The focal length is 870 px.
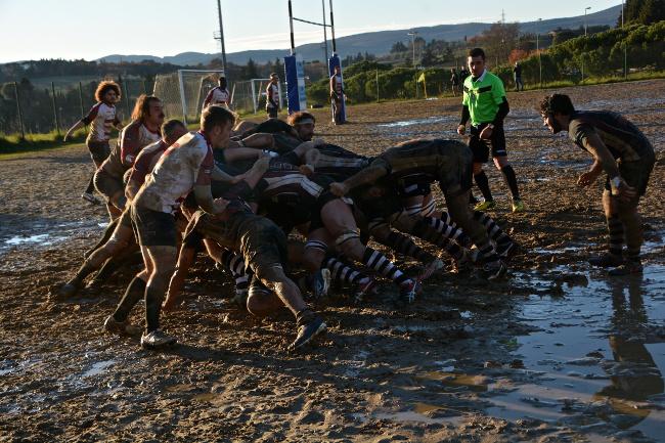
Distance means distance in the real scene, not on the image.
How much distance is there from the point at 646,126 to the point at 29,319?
51.4 feet

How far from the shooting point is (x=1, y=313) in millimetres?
7699

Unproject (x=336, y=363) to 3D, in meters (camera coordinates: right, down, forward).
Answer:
(0.02, 0.91, 5.62)

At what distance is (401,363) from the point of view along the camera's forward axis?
5523 mm

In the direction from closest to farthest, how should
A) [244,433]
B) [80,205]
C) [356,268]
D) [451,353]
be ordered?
[244,433] < [451,353] < [356,268] < [80,205]

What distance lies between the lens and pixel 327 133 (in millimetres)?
26516

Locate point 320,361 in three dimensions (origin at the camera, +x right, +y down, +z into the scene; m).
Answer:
(-0.08, 0.91, 5.69)

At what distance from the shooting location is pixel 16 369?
607cm

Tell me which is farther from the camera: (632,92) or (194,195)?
(632,92)

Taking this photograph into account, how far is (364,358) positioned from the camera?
569cm

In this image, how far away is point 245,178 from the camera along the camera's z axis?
278 inches

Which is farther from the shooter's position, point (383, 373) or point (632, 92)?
point (632, 92)

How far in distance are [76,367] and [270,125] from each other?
3.64 m

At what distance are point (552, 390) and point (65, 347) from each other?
3612 mm

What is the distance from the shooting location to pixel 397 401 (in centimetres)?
489

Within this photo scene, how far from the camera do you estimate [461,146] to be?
304 inches

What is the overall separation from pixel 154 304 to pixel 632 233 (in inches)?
155

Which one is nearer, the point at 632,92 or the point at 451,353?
the point at 451,353

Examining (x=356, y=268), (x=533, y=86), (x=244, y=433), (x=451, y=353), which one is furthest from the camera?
(x=533, y=86)

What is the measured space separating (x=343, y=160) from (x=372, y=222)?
64 centimetres

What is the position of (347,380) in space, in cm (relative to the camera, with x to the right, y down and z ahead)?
(9, 96, 531)

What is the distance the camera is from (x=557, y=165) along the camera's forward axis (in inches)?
567

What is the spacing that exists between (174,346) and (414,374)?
190cm
